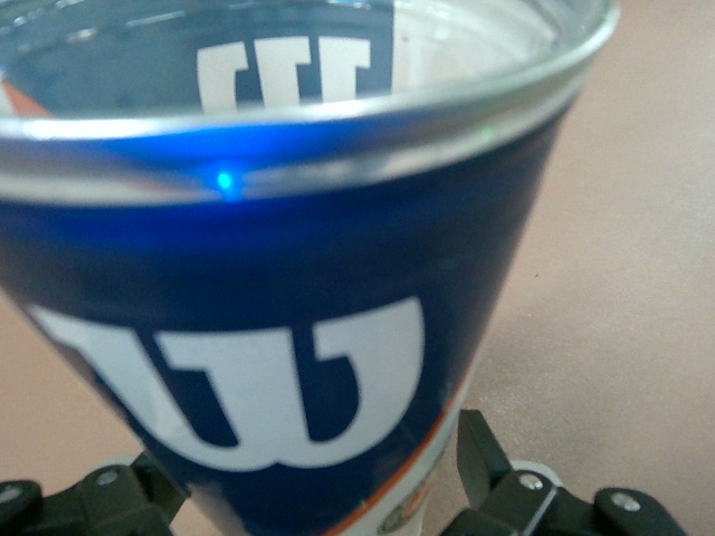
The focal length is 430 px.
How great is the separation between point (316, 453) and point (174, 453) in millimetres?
38

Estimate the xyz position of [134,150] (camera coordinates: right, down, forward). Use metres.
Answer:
(-0.056, -0.030, 0.106)

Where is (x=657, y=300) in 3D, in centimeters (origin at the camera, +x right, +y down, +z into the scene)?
(19.5, 1.8, 28.2)

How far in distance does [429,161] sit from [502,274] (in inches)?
5.08

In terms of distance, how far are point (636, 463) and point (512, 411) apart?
0.061 metres

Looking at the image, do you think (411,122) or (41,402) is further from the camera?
(41,402)

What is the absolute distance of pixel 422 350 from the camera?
118 mm

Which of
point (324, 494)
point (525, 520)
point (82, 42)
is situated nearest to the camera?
point (525, 520)

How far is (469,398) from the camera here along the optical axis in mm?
237

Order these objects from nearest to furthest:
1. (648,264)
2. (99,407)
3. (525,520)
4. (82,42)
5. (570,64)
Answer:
1. (525,520)
2. (82,42)
3. (99,407)
4. (648,264)
5. (570,64)

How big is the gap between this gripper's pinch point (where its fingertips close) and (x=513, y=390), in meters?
0.121

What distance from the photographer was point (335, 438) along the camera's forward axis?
4.10 inches

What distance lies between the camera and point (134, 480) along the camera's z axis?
107 mm

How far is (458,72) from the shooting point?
0.777ft

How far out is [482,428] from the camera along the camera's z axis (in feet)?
0.441

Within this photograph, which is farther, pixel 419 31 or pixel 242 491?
pixel 419 31

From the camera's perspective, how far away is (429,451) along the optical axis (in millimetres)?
130

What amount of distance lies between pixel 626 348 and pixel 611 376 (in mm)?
24

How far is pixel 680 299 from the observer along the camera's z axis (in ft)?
0.928

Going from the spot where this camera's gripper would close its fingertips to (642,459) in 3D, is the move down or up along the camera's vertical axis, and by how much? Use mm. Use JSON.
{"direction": "down", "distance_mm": 30}

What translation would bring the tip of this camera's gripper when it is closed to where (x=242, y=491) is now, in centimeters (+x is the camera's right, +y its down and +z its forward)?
(-2.0, -0.5, -5.3)

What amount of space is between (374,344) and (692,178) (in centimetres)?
40.9

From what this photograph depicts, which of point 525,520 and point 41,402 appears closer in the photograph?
point 525,520

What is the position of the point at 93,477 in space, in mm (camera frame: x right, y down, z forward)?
(-66, 50, 105)

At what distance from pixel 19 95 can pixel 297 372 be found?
20.6cm

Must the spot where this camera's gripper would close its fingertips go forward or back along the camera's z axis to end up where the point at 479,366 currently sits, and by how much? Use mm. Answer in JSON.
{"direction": "forward", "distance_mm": 86}

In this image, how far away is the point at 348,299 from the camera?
98 millimetres
